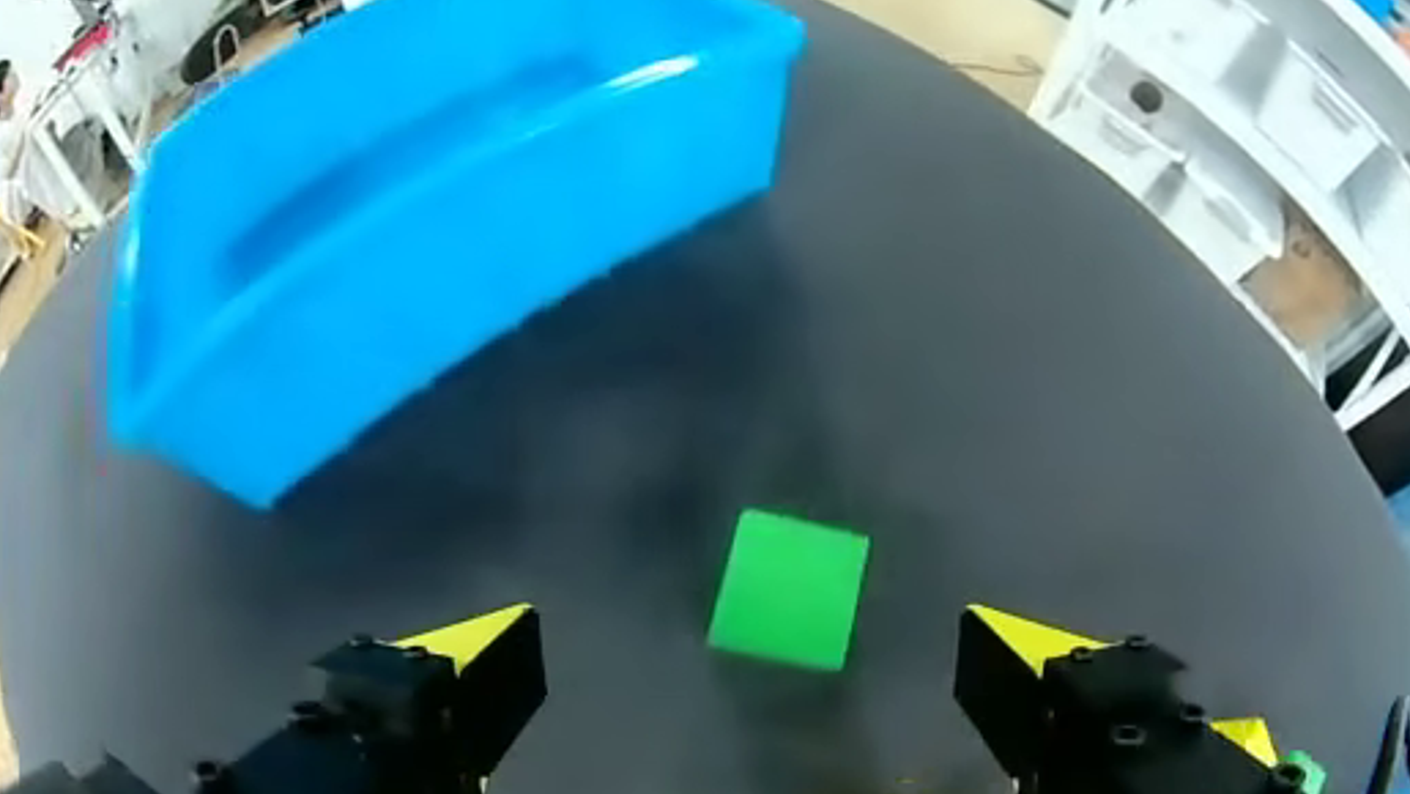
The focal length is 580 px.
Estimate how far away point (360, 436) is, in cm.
14.6
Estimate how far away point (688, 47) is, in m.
0.182
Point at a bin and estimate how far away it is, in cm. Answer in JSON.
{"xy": [573, 116], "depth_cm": 12.0}
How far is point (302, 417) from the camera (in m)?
0.123
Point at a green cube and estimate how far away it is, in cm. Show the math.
Position in the image: (792, 581)
Endpoints: (724, 576), (855, 605)
Apparent span = sqrt((855 - 724)^2 + (605 - 576)^2) = 134 px
Real span ≈ 2.8 cm
Depth = focal length * real span / apparent span = 580 * 2.8 / 134 = 12.1 cm
